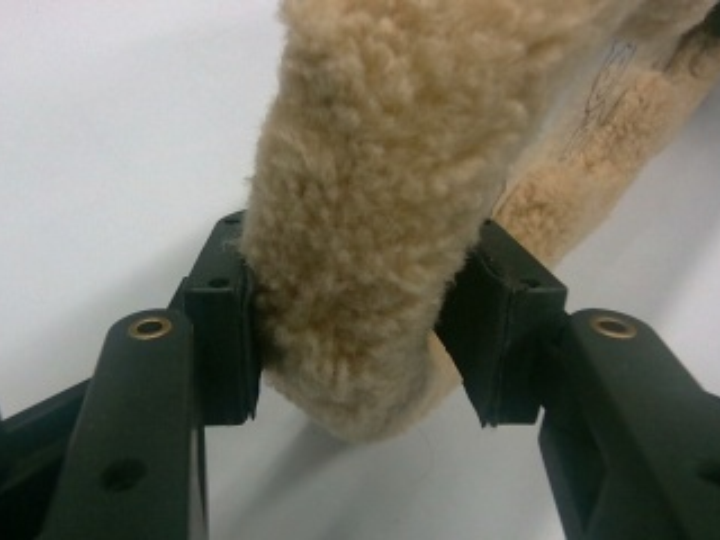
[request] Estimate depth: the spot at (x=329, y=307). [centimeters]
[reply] 9
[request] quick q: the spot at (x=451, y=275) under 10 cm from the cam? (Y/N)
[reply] Y
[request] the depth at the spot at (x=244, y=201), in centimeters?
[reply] 18
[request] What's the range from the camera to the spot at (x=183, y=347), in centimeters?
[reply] 7
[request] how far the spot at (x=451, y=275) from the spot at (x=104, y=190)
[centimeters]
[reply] 14
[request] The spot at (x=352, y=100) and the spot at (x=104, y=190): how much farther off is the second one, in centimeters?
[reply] 10
